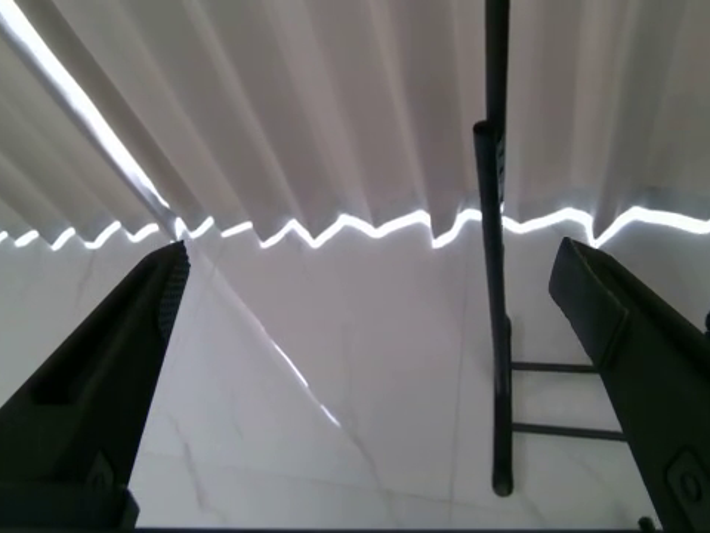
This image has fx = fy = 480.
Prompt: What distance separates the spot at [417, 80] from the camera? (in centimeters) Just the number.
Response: 102.7

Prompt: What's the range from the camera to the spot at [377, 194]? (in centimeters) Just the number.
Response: 131.1

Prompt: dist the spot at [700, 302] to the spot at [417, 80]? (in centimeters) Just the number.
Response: 79.0

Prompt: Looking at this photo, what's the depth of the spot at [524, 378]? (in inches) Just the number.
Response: 42.2

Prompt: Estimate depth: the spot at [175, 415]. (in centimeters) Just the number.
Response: 118.0

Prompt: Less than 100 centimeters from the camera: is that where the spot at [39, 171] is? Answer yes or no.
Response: no

